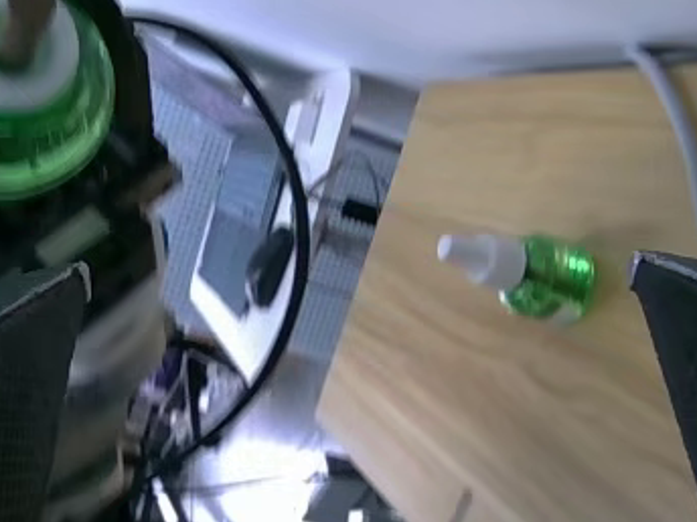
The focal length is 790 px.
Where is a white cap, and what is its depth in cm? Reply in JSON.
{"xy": [475, 255], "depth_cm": 41.1}
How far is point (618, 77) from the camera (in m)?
0.435
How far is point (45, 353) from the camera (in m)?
0.089
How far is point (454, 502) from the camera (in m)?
0.469
